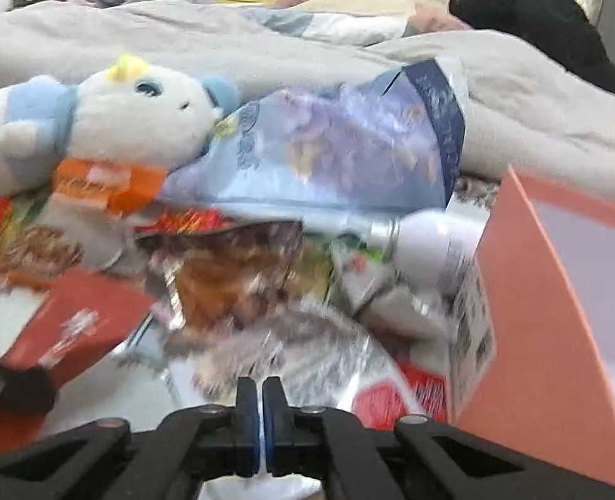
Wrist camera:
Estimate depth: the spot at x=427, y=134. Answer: It's about 345 millimeters away.
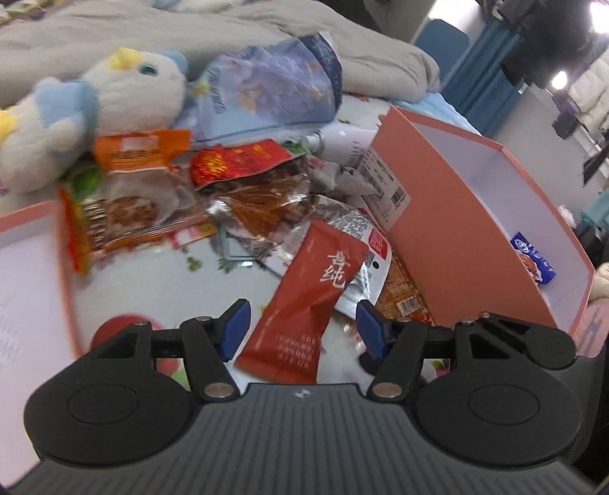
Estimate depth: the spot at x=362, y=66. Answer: It's about 561 millimeters away.
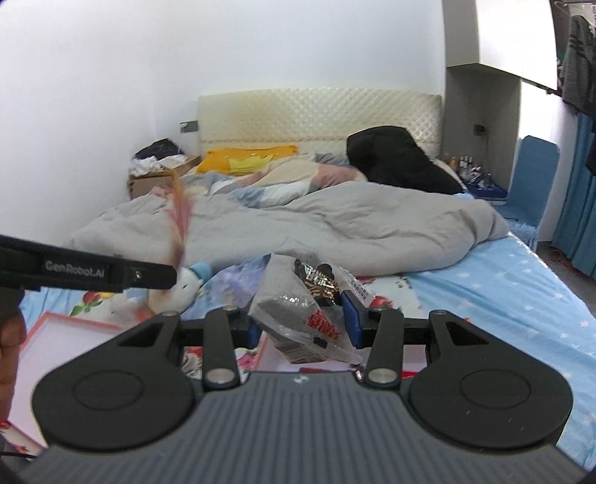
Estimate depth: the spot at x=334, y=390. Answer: It's about 52 millimeters away.
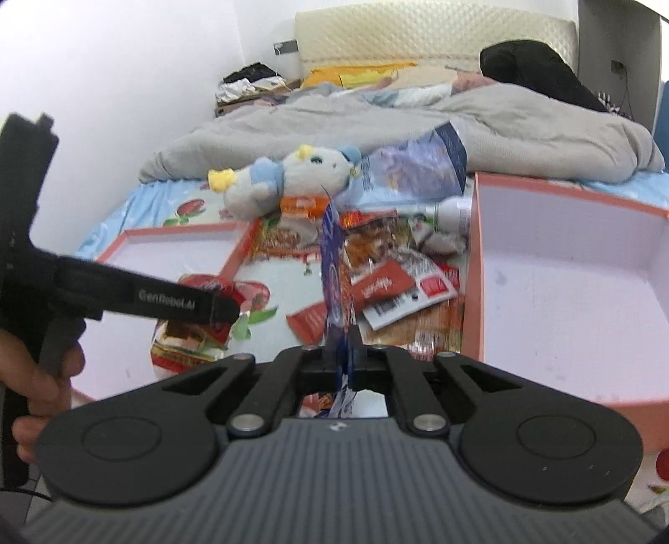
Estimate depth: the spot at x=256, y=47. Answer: It's about 1816 millimeters away.
